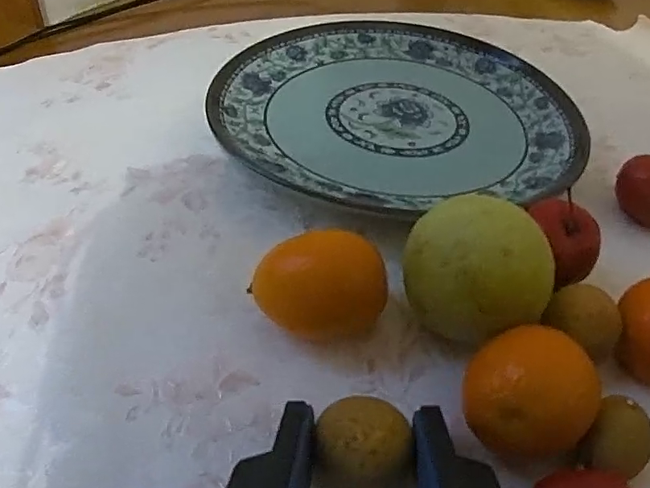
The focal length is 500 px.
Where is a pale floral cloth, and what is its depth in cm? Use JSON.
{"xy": [54, 353], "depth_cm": 13.7}
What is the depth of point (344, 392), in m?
0.14
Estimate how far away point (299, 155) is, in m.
0.20
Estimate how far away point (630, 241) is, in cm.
18.5
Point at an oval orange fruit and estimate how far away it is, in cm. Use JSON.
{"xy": [322, 284], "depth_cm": 12.9}
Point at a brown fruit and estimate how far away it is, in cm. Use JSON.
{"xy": [581, 310], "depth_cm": 13.5}
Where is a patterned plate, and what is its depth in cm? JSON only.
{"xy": [384, 117], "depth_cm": 22.0}
